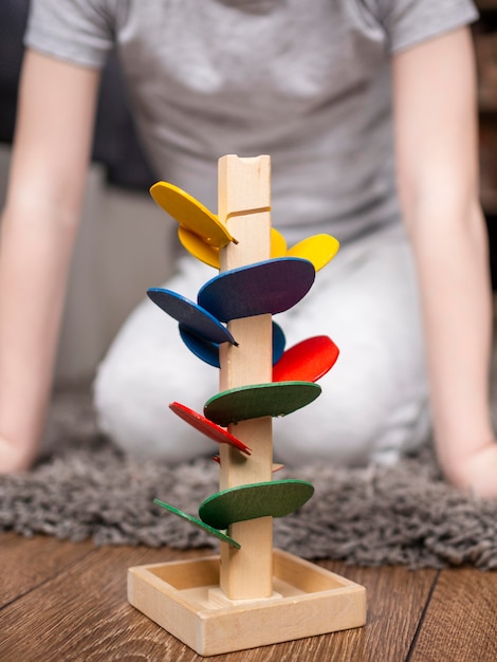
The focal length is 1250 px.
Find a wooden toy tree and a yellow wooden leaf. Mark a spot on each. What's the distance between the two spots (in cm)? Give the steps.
Wooden toy tree: at (242, 430), depth: about 72.4 cm
Yellow wooden leaf: at (190, 214), depth: about 70.3 cm
Difference across the image: about 12.7 cm
Depth difference = 72.4 - 70.3 = 2.1 cm
Straight-line distance = sqrt(difference across the image^2 + depth difference^2) = sqrt(12.7^2 + 2.1^2) = 12.9 cm
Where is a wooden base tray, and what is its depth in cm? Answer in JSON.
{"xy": [244, 618], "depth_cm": 70.4}
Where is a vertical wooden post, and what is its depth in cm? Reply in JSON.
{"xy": [246, 370], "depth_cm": 71.9}
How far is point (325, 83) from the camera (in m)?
1.176
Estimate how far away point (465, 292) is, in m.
0.987
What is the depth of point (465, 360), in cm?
97.1
